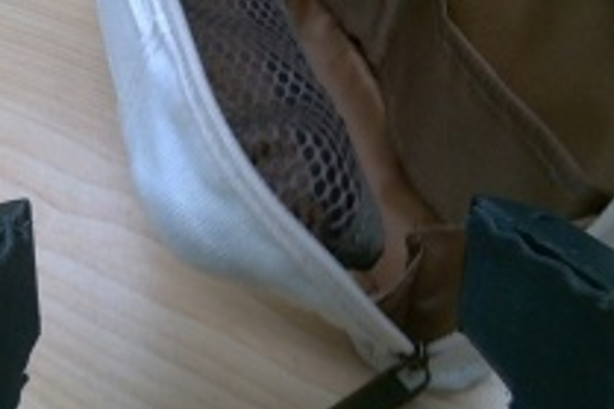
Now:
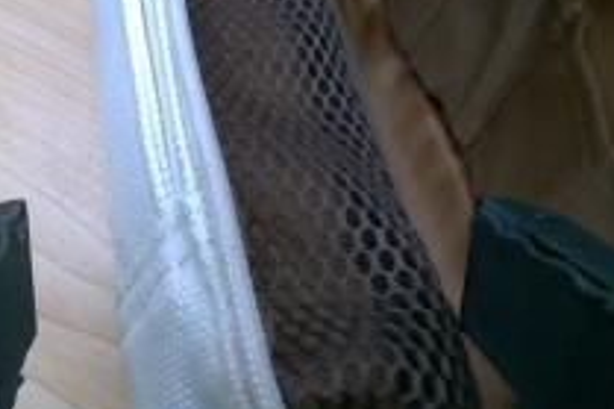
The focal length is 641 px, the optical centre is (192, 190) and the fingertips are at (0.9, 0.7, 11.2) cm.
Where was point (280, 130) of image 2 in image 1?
[224, 28]
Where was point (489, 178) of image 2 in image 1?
[392, 82]
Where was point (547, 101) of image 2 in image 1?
[419, 13]
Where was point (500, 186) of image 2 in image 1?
[399, 83]
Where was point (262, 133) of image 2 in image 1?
[211, 28]
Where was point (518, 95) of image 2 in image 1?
[405, 18]
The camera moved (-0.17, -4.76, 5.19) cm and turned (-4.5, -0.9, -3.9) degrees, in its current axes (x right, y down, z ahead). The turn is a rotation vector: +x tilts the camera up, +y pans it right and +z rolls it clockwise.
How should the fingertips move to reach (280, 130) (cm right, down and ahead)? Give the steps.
Same point in image 1: (224, 28)
Lens distortion: small
With the camera's turn undone = (224, 28) rotated by (4.5, 0.9, 3.9) degrees = (248, -24)
Disparity in y = -24 - 130 = -154 px
Pixels from centre = -24 - 190 = -214 px
Depth = (focal length × move down - pixels from centre × move ahead) / disparity = (641 × (-4.76) - (-214) × 5.19) / (-154) = (-3051.16 - (-1110.66)) / (-154) = -1940.5 / (-154) = 12.6 cm
Right of the camera = (x - centre x) × depth / focal length = (280 - 192) × 12.6 / 641 = 1.7 cm
Down from the camera = (y - centre y) × depth / focal length = (130 - 190) × 12.6 / 641 = -1.2 cm
Offset = (right, down, depth) - fingertips = (1.7, -1.2, 12.6) - (0.9, 0.7, 11.2) = (0.8, -1.9, 1.4) cm
Between the fingers? no
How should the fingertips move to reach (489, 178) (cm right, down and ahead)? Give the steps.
Same point in image 1: (392, 82)
Lens distortion: small
With the camera's turn undone = (392, 82) rotated by (4.5, 0.9, 3.9) degrees = (415, 43)
Disparity in y = 43 - 178 = -135 px
Pixels from centre = 43 - 190 = -147 px
Depth = (focal length × move down - pixels from centre × move ahead) / disparity = (641 × (-4.76) - (-147) × 5.19) / (-135) = (-3051.16 - (-762.93)) / (-135) = -2288.23 / (-135) = 16.9 cm
Right of the camera = (x - centre x) × depth / focal length = (489 - 192) × 16.9 / 641 = 7.8 cm
Down from the camera = (y - centre y) × depth / focal length = (178 - 190) × 16.9 / 641 = -0.3 cm
Offset = (right, down, depth) - fingertips = (7.8, -0.3, 16.9) - (0.9, 0.7, 11.2) = (6.9, -1.0, 5.7) cm
Between the fingers? no
